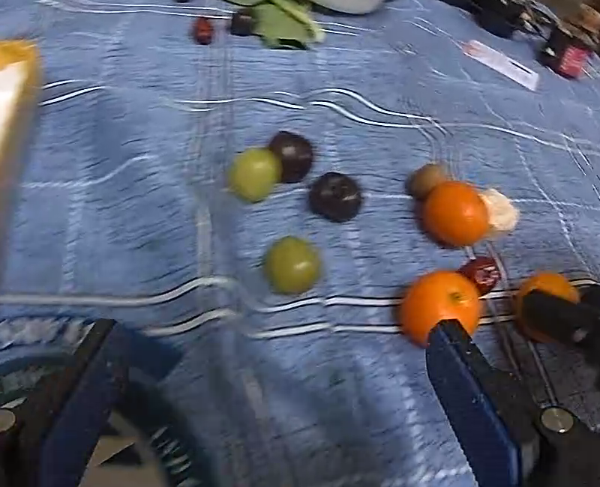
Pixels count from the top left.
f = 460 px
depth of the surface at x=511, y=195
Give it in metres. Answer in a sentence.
The distance between the lens and the surface at x=511, y=195 is 0.284 metres.
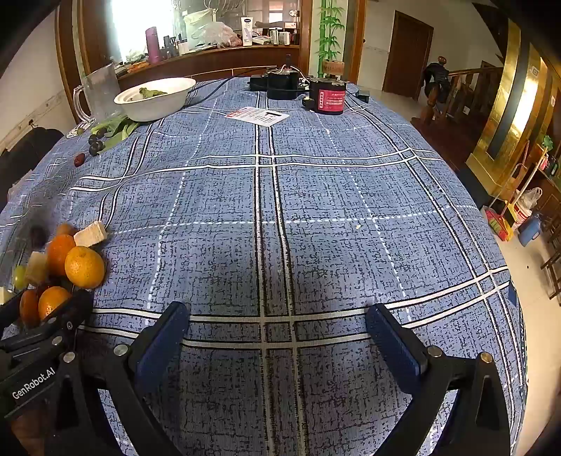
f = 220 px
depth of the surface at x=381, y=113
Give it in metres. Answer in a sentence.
The distance between the lens and the surface at x=381, y=113 is 0.267 metres.
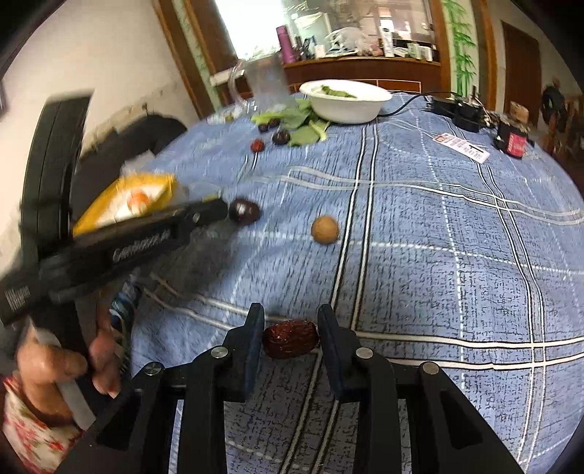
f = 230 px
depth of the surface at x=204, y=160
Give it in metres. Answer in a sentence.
The distance between the lens and the surface at x=204, y=160 is 0.335 metres.
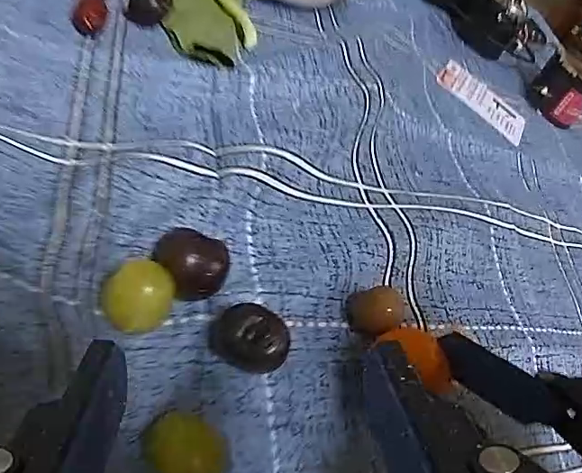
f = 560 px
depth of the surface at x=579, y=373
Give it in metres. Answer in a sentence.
The distance between the lens and the surface at x=579, y=373 is 0.279 metres.
